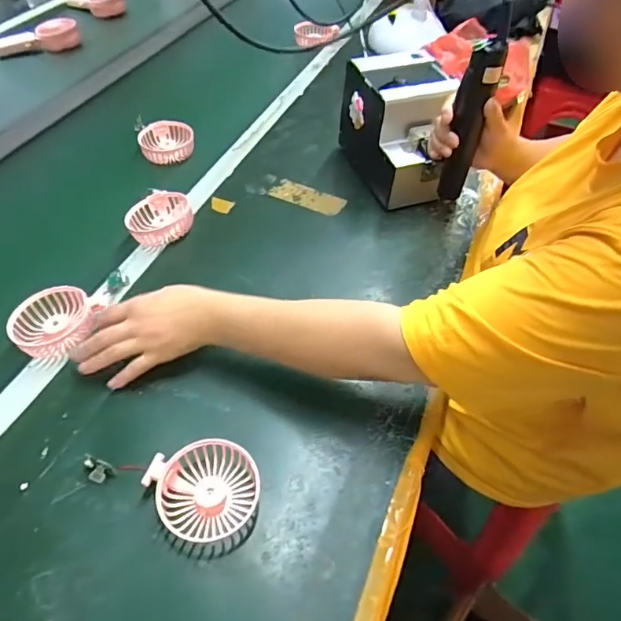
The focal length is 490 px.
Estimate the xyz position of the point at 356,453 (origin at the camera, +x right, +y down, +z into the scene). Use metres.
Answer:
(0.046, 0.144, 0.498)

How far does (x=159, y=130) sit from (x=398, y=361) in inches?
24.92

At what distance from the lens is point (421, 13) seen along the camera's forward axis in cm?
96.9

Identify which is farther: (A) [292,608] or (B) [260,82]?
(B) [260,82]

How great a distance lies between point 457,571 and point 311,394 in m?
0.645

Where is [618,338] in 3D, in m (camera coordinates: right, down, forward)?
(0.231, 0.021, 0.370)

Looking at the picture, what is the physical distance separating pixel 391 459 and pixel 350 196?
15.97 inches

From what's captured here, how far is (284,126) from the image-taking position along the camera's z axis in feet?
2.851

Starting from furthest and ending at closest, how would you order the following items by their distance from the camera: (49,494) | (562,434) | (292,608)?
(562,434) → (49,494) → (292,608)

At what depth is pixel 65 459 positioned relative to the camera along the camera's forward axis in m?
0.483

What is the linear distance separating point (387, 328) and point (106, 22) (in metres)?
1.200

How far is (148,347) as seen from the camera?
500 mm

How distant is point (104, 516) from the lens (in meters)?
0.450

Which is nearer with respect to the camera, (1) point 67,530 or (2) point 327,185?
(1) point 67,530

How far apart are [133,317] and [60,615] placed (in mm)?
263

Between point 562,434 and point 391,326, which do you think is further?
point 562,434

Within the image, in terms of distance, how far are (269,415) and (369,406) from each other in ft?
0.355

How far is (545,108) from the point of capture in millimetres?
1581

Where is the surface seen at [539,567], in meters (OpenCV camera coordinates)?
(0.492, 0.552, 1.062)

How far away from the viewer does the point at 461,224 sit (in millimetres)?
715

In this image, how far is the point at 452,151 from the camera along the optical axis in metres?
0.618

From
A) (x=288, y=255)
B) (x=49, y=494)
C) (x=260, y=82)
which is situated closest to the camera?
(x=49, y=494)

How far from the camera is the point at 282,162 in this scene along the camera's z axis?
0.798 meters
